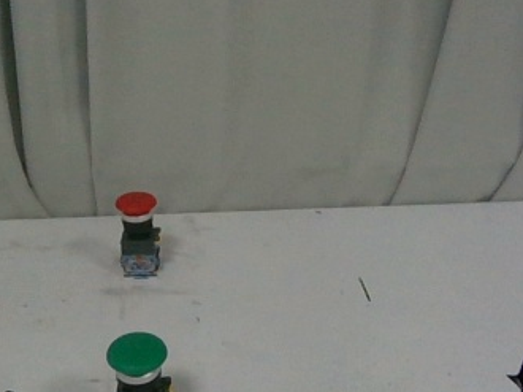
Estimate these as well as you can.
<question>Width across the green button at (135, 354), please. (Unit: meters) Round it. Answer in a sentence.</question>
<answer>The green button at (135, 354) is roughly 0.04m across.</answer>
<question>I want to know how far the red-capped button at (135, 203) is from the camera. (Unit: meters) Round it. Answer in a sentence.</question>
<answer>The distance from the camera to the red-capped button at (135, 203) is 0.58m.</answer>
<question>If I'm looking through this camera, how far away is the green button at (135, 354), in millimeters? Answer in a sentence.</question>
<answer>The green button at (135, 354) has a depth from the camera of 404mm.</answer>
